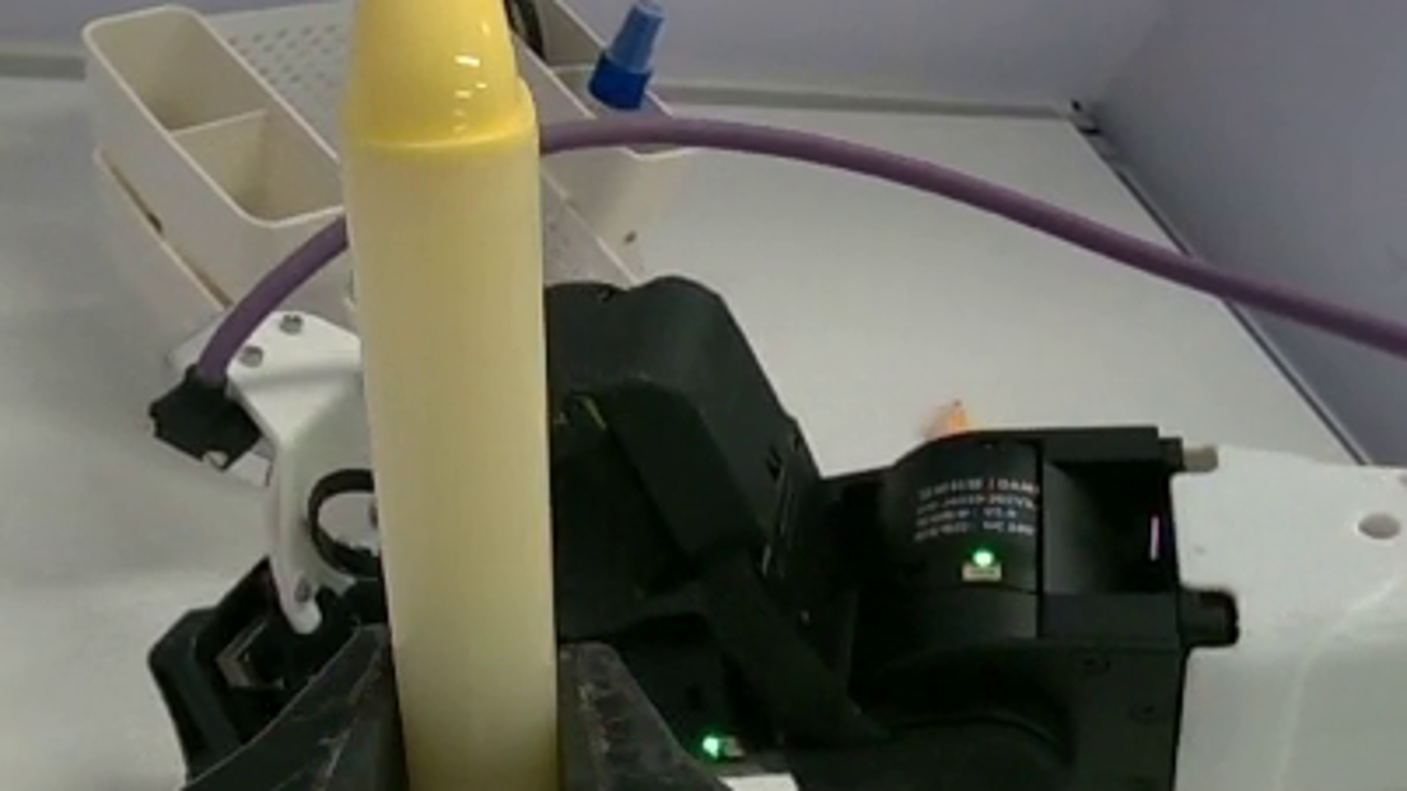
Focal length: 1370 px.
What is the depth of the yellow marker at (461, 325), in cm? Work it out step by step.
Physical size ≈ 1.3 cm
Edge pixels: (363, 332), (541, 321)
Size in the image = √((541 - 363)² + (332 - 321)²) = 178 px
Distance from the camera = focal length × physical size / size in the image = 1370 × 1.3 / 178 = 10.0 cm
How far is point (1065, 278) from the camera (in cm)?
82.7
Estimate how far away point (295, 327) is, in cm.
34.5
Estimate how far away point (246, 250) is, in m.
0.424
